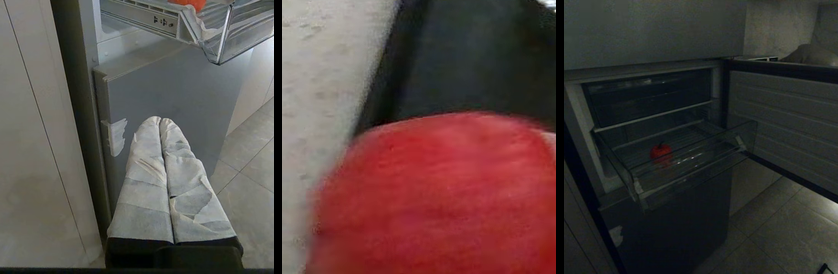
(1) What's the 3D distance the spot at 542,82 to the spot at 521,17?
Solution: Approx. 3.4 cm.
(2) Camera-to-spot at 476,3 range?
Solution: Approx. 26.1 cm.
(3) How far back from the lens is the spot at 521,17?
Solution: Approx. 25.7 cm.
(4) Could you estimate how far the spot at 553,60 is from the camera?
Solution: Approx. 24.6 cm.
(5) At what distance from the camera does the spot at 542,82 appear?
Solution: Approx. 24.1 cm.
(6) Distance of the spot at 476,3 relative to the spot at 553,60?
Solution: Approx. 4.3 cm.
